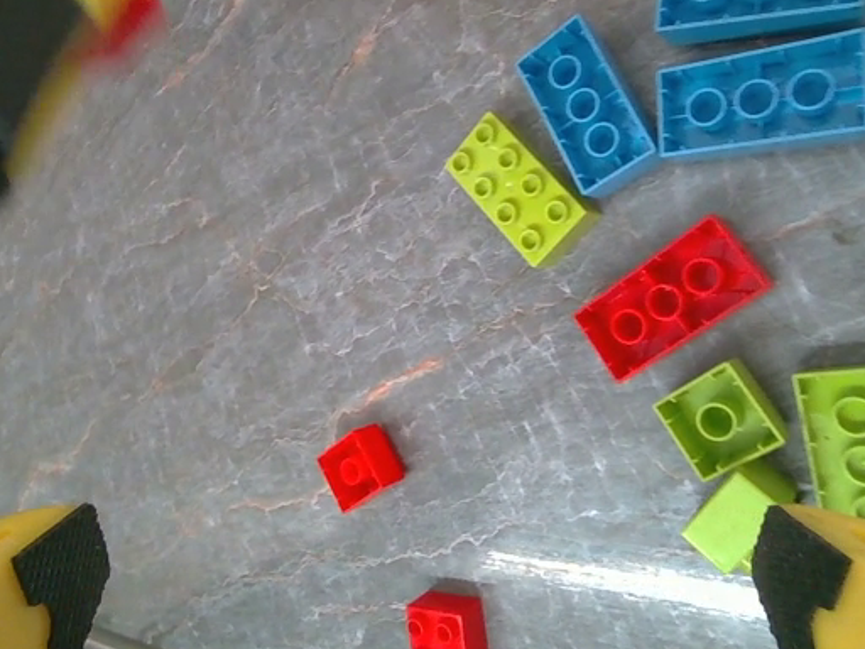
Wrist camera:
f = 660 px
Prompt: If the lime green lego at pixel (x=538, y=215) were shoved straight toward the lime brick at pixel (x=720, y=418), which way would it slide in the camera's view, right or left?
1: right 2: left
Response: 1

Prompt: Turn this photo 90° to the right: does the lime brick at pixel (x=720, y=418) end up above or below the blue brick at pixel (x=578, y=90)?
1: above 2: below
Response: 2

Prompt: If the camera pans left, does the blue brick at pixel (x=578, y=90) leave the frame earlier or later than whatever is at the centre right now?
1: later 2: earlier
Response: 2

